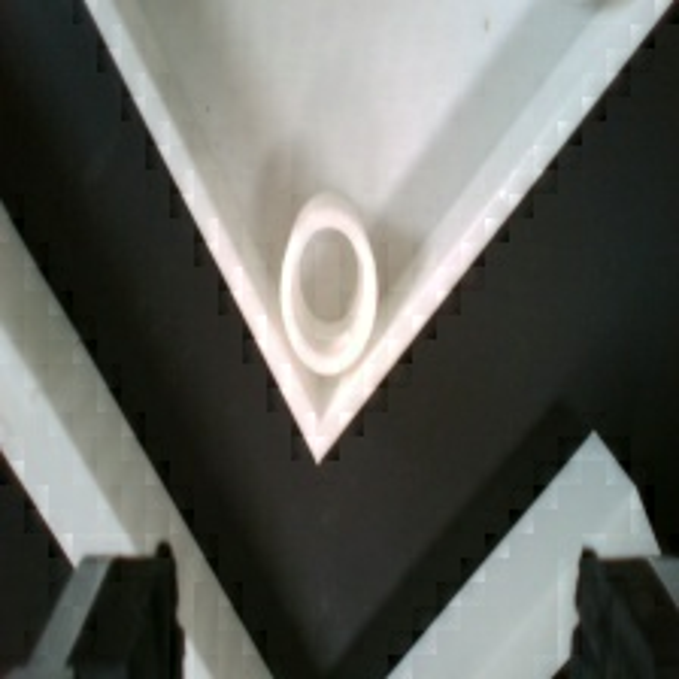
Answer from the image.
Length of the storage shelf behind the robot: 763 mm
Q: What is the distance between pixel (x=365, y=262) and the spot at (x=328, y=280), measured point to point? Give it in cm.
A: About 2.9 cm
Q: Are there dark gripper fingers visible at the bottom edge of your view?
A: Yes, dark gripper fingers are visible in the bottom corners.
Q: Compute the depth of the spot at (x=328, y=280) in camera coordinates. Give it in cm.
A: About 18.8 cm
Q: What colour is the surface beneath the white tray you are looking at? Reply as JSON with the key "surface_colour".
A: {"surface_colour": "black"}
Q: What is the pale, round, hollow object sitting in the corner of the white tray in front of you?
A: A white ring or short tube
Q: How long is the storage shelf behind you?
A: 763 mm
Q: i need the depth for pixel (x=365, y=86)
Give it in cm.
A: About 17.6 cm
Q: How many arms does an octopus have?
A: Eight arms
